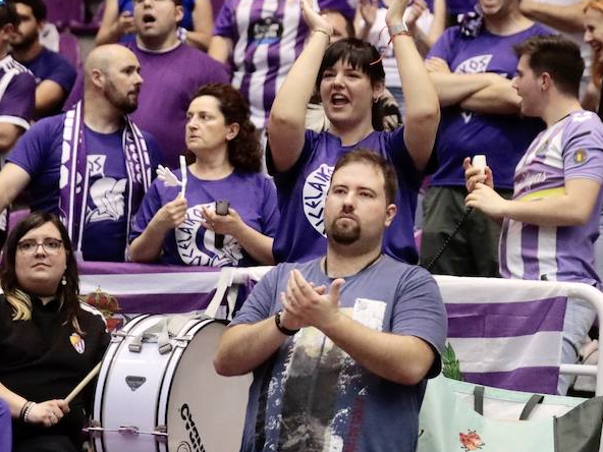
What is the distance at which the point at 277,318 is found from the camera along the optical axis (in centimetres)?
821

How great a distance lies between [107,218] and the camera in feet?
42.4

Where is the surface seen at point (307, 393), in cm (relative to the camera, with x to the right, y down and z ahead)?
(1, 41, 838)

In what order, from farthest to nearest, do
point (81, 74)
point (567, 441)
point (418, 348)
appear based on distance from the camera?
point (81, 74), point (567, 441), point (418, 348)

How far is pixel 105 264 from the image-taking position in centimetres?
1178

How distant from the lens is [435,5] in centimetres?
1558

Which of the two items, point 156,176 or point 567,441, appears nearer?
point 567,441

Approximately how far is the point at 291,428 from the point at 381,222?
2.07 feet

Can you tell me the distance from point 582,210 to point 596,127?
37 centimetres

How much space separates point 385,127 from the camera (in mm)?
11588

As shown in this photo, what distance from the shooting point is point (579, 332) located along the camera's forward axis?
10.9 meters

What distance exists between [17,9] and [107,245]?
3748mm

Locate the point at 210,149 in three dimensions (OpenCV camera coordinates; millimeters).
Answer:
(-337, -284, 12771)

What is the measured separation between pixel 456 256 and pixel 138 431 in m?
2.30

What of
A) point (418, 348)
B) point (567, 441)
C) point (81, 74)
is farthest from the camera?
point (81, 74)

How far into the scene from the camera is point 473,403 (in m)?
10.3

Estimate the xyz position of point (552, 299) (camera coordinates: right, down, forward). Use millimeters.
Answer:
(773, 227, 10617)

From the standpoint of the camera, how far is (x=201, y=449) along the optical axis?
1068 cm

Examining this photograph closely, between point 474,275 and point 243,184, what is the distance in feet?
3.32

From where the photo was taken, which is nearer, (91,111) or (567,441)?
(567,441)

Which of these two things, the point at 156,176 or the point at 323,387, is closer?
the point at 323,387

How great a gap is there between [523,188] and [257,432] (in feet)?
9.87

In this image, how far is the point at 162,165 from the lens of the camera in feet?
44.8
